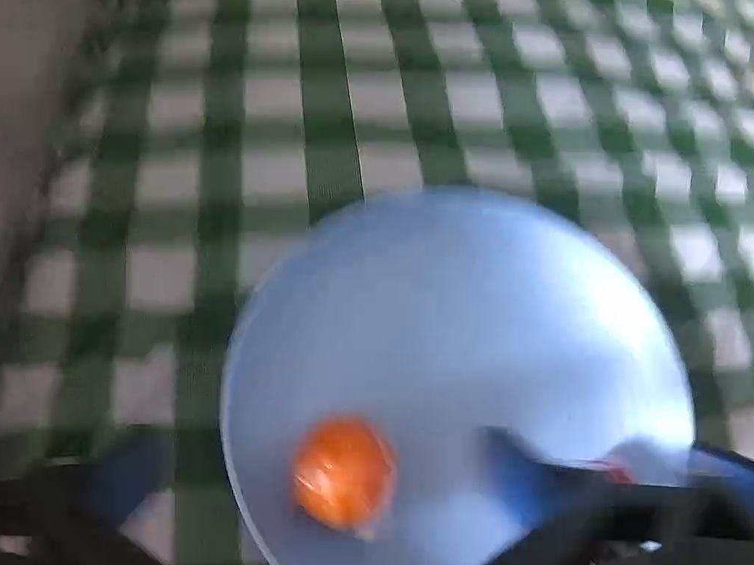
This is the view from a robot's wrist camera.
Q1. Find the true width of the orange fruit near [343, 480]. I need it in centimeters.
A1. 4

